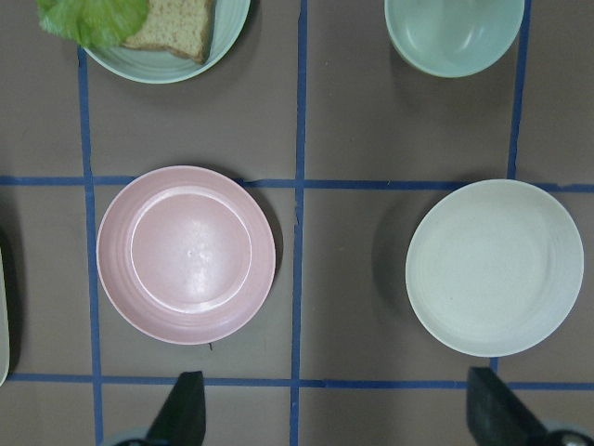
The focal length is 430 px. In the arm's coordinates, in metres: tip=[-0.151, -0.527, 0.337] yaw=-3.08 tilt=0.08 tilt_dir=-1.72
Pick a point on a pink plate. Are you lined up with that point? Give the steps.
Pink plate: at (187, 243)
Going straight down, the gripper lands at: (308, 262)
Gap right in the image ≈ -0.142 m
Gap up in the image ≈ 0.025 m
Image right, in the arm's axes = (cos(yaw), sin(yaw)) = (cos(-3.08), sin(-3.08)) = (-0.998, -0.062)
Image up, in the arm's axes = (-sin(yaw), cos(yaw)) = (0.062, -0.998)
Move = gap right · image right + gap up · image up = -0.142 · (-0.998, -0.062) + 0.025 · (0.062, -0.998) = (0.143, -0.016) m
Target = tip + move = (-0.151, -0.527) + (0.143, -0.016) = (-0.008, -0.543) m
Length of the move = √(0.143² + (-0.016)²) = 0.144 m
Lined up (within 0.02 m)? 0.144 ≥ 0.02, so no
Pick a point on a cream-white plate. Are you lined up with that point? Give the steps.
Cream-white plate: at (496, 255)
Going straight down, the gripper lands at: (308, 262)
Gap right in the image ≈ 0.220 m
Gap up in the image ≈ 0.003 m
Image right, in the arm's axes = (cos(yaw), sin(yaw)) = (cos(-3.08), sin(-3.08)) = (-0.998, -0.062)
Image up, in the arm's axes = (-sin(yaw), cos(yaw)) = (0.062, -0.998)
Move = gap right · image right + gap up · image up = 0.220 · (-0.998, -0.062) + 0.003 · (0.062, -0.998) = (-0.219, -0.017) m
Target = tip + move = (-0.151, -0.527) + (-0.219, -0.017) = (-0.370, -0.544) m
Length of the move = √((-0.219)² + (-0.017)²) = 0.220 m
Lined up (within 0.02 m)? 0.220 ≥ 0.02, so no
